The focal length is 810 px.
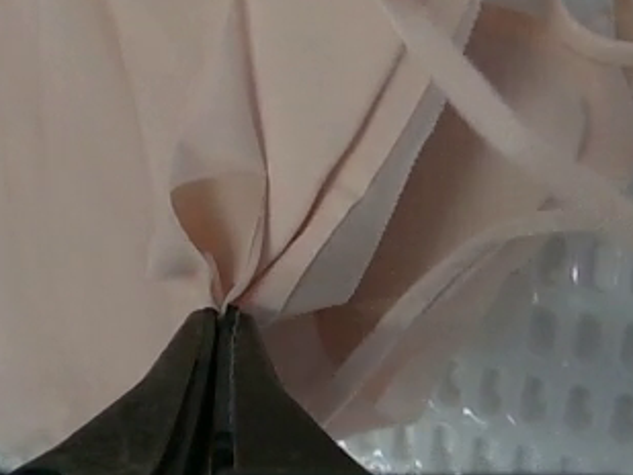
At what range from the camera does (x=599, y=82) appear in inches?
6.74

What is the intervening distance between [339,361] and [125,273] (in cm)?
4.6

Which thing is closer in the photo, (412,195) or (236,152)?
(236,152)

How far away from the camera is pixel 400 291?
6.52 inches

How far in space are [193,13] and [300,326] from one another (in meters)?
0.06

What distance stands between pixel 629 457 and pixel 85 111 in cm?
13.6

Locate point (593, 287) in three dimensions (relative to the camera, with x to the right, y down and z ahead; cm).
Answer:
(5.8, 1.1, 17.5)

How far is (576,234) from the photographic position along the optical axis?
0.579ft

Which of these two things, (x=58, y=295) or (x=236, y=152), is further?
(x=58, y=295)

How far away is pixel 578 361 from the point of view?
0.18m

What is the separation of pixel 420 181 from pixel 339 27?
0.04 m

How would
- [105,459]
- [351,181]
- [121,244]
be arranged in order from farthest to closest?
[121,244], [351,181], [105,459]

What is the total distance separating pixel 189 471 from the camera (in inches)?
3.00

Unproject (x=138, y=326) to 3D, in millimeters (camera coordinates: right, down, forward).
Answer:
(-36, 18, 160)

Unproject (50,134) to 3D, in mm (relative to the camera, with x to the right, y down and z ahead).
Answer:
(-58, -23, 172)

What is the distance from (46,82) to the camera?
0.565ft

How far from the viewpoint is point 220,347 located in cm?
12.3

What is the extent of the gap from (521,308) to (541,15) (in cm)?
6.4

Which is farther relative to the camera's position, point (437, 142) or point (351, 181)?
point (437, 142)

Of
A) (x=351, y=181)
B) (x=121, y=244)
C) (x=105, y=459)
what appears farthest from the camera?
(x=121, y=244)

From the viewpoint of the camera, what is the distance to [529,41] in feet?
0.58

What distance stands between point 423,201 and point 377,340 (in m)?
0.03

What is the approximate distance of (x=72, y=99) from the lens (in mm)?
169
